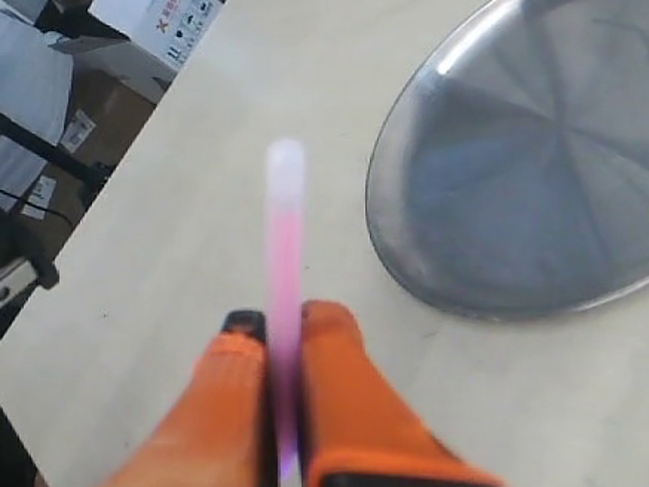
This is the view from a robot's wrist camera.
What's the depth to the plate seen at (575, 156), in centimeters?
41.6 cm
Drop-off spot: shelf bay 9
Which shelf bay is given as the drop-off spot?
The drop-off spot is shelf bay 9.
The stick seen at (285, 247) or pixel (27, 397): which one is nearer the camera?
the stick seen at (285, 247)
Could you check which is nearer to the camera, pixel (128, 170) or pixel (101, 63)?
pixel (128, 170)
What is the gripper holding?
A thin pink stick with a whitish tip.
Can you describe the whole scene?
A pale tabletop fills most of the view, with a shiny round metal plate on the right. Orange gripper fingers reach in from the bottom with a slim pink and white stick between them. Past the table's edge at the upper left are a white box with printed symbols, some brown cardboard and other clutter.
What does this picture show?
An orange gripper holds a thin pink stick with a whitish tip above a pale table, next to a shiny metal plate.
